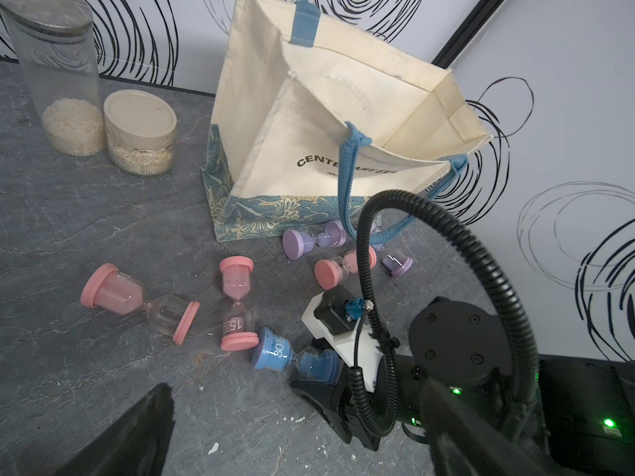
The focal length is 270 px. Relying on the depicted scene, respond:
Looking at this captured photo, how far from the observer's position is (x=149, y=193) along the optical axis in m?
0.347

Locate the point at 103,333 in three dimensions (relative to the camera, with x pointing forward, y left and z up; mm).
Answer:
(252, 218, -91)

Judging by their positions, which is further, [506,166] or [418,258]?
[506,166]

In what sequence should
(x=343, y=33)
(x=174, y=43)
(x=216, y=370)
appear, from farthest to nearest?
(x=174, y=43)
(x=343, y=33)
(x=216, y=370)

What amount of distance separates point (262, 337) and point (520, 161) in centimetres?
65.8

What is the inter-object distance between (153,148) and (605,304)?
810 mm

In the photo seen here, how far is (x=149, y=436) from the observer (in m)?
0.075

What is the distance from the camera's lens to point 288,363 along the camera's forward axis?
33.3cm

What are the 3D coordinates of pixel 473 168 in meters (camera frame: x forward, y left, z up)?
(0.701, -0.386, 0.161)

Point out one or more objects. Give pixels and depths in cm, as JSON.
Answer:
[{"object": "cream canvas bag", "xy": [308, 143], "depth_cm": 29.1}]

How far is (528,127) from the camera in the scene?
2.003 feet

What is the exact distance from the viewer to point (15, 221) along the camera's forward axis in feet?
0.843

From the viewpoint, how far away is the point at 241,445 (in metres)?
0.268

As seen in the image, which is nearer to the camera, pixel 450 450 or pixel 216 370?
pixel 450 450

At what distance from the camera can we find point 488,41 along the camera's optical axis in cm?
64.9

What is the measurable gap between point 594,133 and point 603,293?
28.1cm

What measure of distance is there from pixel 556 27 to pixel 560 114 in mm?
156

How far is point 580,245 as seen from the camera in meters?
0.564
